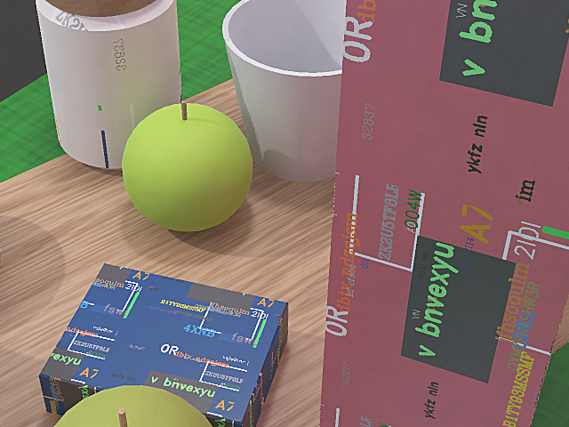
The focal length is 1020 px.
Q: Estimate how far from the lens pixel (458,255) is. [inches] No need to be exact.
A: 10 inches
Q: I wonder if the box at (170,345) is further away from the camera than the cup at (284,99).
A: no
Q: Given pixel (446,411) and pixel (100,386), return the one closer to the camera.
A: pixel (446,411)
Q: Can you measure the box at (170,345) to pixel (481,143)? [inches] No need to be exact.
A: 9 inches
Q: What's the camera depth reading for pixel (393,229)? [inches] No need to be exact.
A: 10 inches
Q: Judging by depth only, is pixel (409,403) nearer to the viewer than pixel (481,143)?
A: no
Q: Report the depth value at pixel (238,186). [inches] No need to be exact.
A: 20 inches
